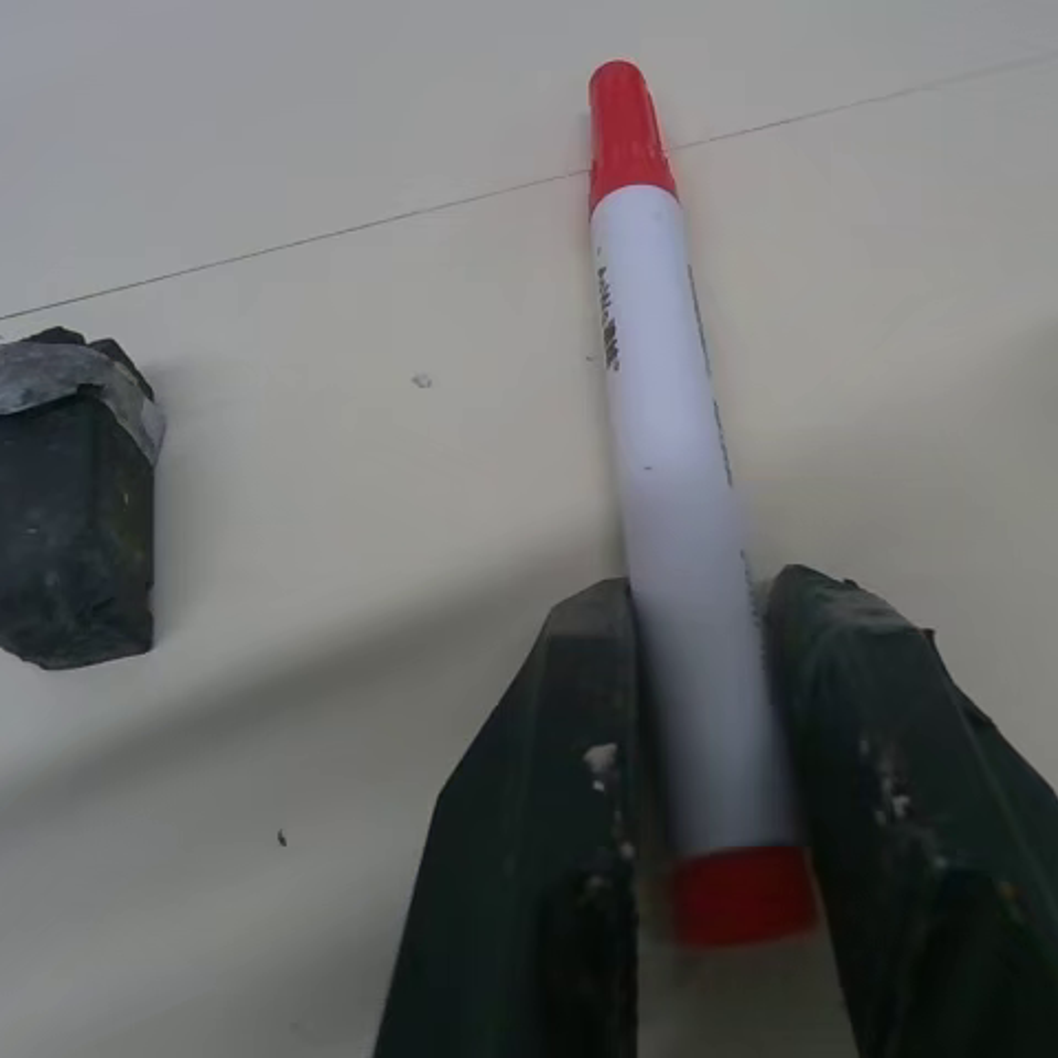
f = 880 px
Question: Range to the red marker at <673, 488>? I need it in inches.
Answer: 4.1 in

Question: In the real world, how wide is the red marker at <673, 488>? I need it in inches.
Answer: 0.5 in

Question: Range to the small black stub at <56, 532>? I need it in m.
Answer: 0.092 m

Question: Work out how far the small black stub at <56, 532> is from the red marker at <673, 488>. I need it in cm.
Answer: 6.7 cm

